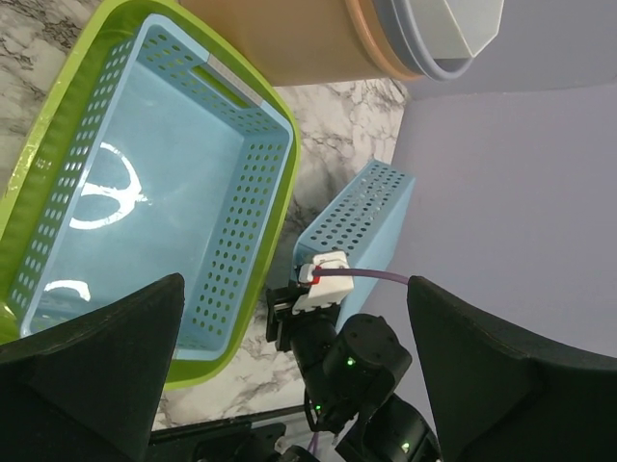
**Question:** What left-right shift would put the TCP in line with the light blue basket located at (361, 223)? (Unit: cm)
**Answer:** right 7.3

**Question:** What left-right shift would put the TCP in line with the green basket located at (117, 19)? (Unit: cm)
**Answer:** left 16.9

**Question:** Forward distance along the gripper's axis, fingertips to the green basket located at (117, 19)? (Unit: cm)
**Answer:** 28.6

